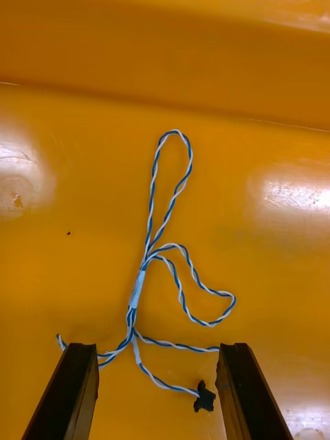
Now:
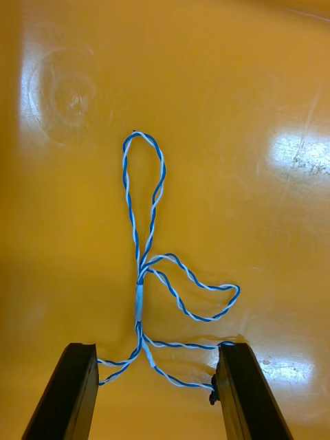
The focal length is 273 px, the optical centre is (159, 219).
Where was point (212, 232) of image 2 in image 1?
[150, 299]
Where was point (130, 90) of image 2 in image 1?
[62, 183]
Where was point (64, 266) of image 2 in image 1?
[12, 347]
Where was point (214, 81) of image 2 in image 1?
[134, 168]
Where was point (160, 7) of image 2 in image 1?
[81, 116]
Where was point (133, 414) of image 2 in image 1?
out of view
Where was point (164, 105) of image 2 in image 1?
[93, 192]
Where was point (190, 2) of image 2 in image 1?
[106, 110]
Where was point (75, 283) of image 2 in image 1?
[24, 363]
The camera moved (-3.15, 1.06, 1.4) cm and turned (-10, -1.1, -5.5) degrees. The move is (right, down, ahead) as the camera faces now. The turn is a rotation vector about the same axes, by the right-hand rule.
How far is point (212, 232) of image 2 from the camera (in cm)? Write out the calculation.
Match in image 1: (150, 299)
Lens distortion: small
Corrected for the turn = (150, 299) rotated by (10, 1.1, 5.5) degrees = (150, 248)
Disparity in x = 150 - 212 = -62 px
Pixels from centre = 150 - 159 = -9 px
Depth = (focal length * move right - pixels from centre * move ahead) / disparity = (273 * (-3.15) - (-9) * 1.4) / (-62) = (-859.95 - (-12.6)) / (-62) = -847.35 / (-62) = 13.7 cm
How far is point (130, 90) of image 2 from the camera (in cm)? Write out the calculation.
Match in image 1: (62, 183)
Lens distortion: small
Corrected for the turn = (62, 183) rotated by (10, 1.1, 5.5) degrees = (70, 124)
Disparity in x = 70 - 130 = -60 px
Pixels from centre = 70 - 159 = -89 px
Depth = (focal length * move right - pixels from centre * move ahead) / disparity = (273 * (-3.15) - (-89) * 1.4) / (-60) = (-859.95 - (-124.6)) / (-60) = -735.35 / (-60) = 12.3 cm
